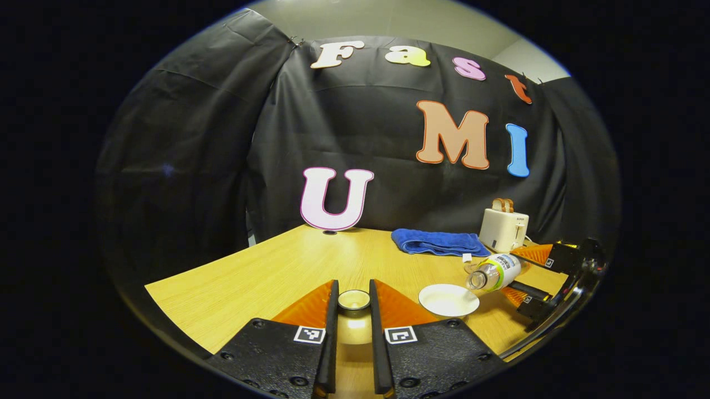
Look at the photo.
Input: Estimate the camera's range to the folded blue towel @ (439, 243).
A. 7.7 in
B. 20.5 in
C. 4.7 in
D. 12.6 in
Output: B
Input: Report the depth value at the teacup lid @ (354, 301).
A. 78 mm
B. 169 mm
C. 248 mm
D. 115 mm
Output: D
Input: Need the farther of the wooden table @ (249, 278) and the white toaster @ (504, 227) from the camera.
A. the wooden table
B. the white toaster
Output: B
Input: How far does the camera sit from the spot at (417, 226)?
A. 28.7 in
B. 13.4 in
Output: A
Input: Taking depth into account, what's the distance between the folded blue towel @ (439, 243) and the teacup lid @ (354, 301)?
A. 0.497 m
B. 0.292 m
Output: A
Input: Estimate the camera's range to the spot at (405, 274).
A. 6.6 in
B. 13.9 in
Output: B
